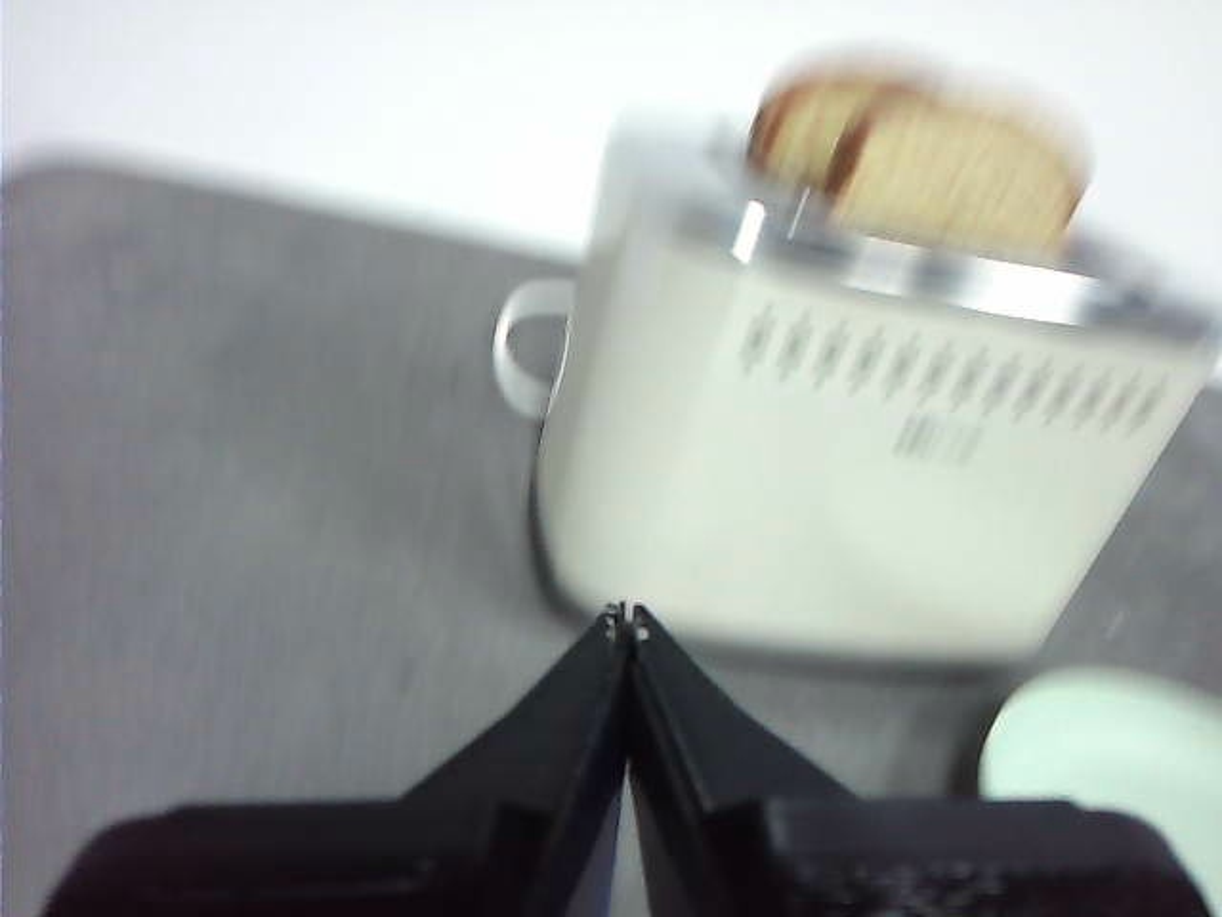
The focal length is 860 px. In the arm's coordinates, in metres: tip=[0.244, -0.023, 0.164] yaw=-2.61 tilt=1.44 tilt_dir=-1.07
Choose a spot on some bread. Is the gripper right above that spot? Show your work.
Bread: pixel (961, 176)
Spot straight below the gripper: below the image
Gap right in the image: about 0.113 m
Gap up in the image: about 0.228 m
Image right, in the arm's axes = (cos(yaw), sin(yaw)) = (cos(-2.61), sin(-2.61)) = (-0.862, -0.507)
Image up, in the arm's axes = (-sin(yaw), cos(yaw)) = (0.507, -0.862)
Move = gap right * image right + gap up * image up = 0.113 * (-0.862, -0.507) + 0.228 * (0.507, -0.862) = (0.018, -0.254) m
Target = tip + move = (0.244, -0.023) + (0.018, -0.254) = (0.262, -0.277) m
Distance to move = sqrt(0.018^2 + (-0.254)^2) = 0.255 m
Lined up (within 0.02 m)? 0.255 >= 0.02, so no
